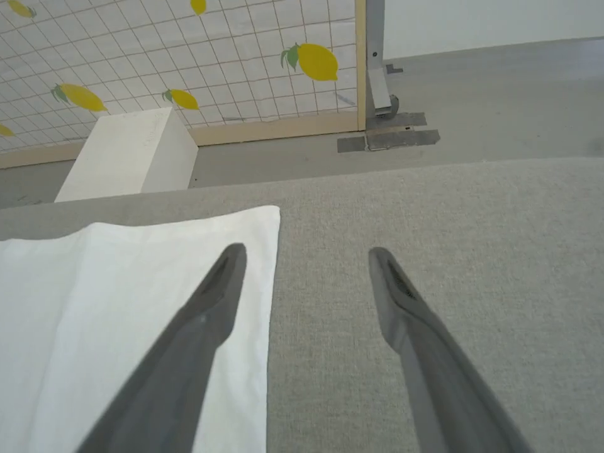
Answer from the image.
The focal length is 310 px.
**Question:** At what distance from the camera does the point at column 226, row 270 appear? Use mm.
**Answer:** 94 mm

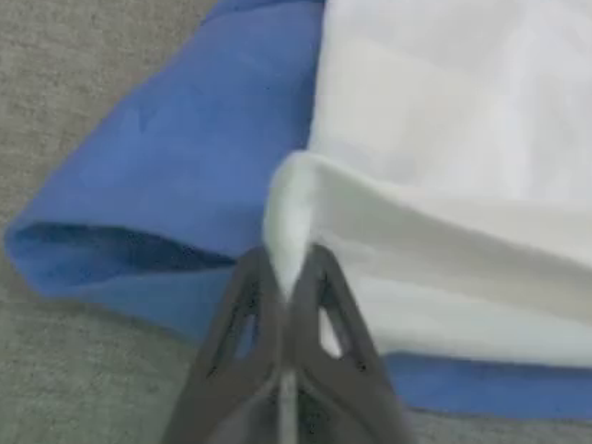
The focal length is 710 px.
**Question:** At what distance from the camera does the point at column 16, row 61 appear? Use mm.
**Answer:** 149 mm

